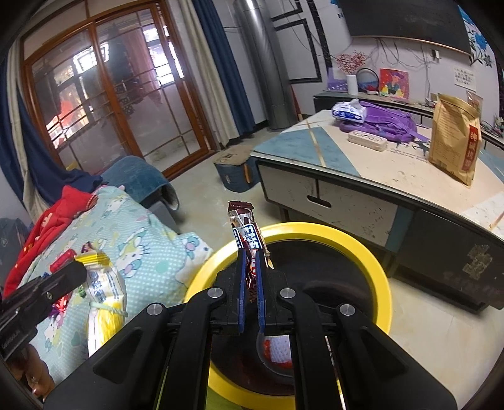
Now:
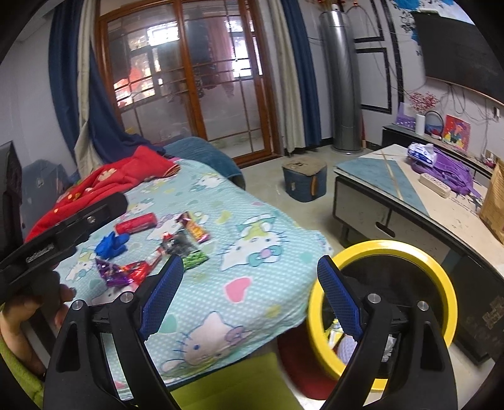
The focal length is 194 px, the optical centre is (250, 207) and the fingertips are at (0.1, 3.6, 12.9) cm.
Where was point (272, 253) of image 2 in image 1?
[133, 268]
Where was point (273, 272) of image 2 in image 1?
[130, 286]
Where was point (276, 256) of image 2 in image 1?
[134, 271]
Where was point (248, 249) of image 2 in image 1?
[119, 267]
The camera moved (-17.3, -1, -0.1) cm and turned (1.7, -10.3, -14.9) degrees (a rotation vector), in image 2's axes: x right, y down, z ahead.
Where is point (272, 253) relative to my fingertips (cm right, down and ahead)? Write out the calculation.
Match in image 1: (133, 268)
Lens distortion: too large to triangulate
Estimated depth ≈ 25.9 cm
Right of the camera ≈ 3.1 cm
Down from the camera ≈ 6.4 cm
From the fingertips = (right, down, depth) - fingertips = (3.1, 6.4, 25.9) - (0.1, 3.6, 12.9) = (3.0, 2.8, 13.0) cm
Between the fingers? no
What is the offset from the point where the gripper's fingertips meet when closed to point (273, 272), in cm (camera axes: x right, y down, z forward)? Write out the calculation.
Match in image 1: (130, 286)
Lens distortion: too large to triangulate
Estimated depth ≈ 23.4 cm
Right of the camera ≈ 2.9 cm
Down from the camera ≈ 8.3 cm
From the fingertips = (right, down, depth) - fingertips = (2.9, 8.3, 23.4) - (0.1, 3.6, 12.9) = (2.8, 4.7, 10.5) cm
Between the fingers? no
